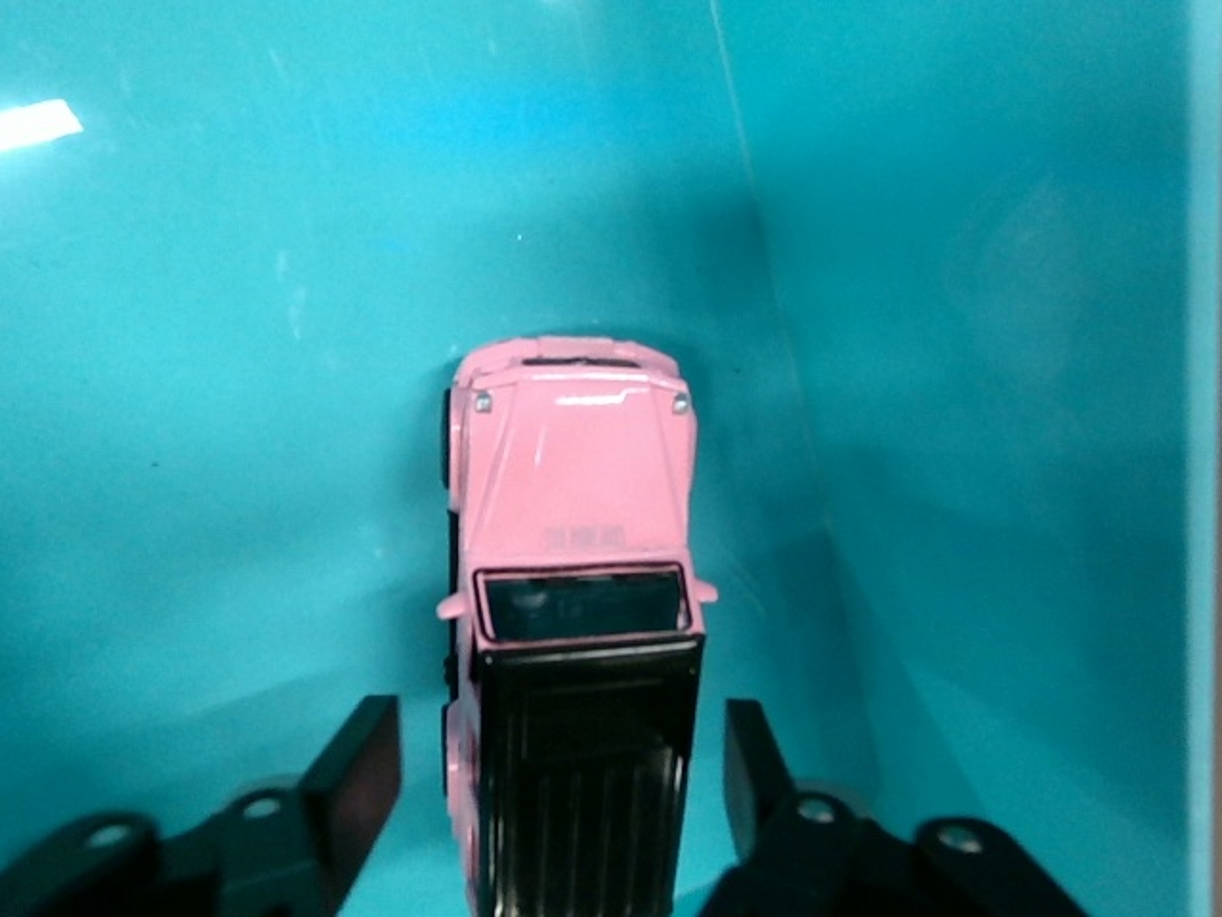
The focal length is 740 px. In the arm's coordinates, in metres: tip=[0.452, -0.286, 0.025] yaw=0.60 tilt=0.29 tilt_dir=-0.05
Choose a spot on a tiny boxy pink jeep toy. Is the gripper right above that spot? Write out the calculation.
Tiny boxy pink jeep toy: at (569, 572)
Going straight down, the gripper lands at: (567, 730)
Gap right in the image ≈ -0.001 m
Gap up in the image ≈ 0.045 m
Image right, in the arm's axes = (cos(yaw), sin(yaw)) = (cos(0.60), sin(0.60)) = (0.825, 0.565)
Image up, in the arm's axes = (-sin(yaw), cos(yaw)) = (-0.565, 0.825)
Move = gap right × image right + gap up × image up = -0.001 × (0.825, 0.565) + 0.045 × (-0.565, 0.825) = (-0.026, 0.037) m
Target = tip + move = (0.452, -0.286) + (-0.026, 0.037) = (0.426, -0.249) m
Length of the move = √((-0.026)² + 0.037²) = 0.045 m
Lined up (within 0.02 m)? 0.045 ≥ 0.02, so no
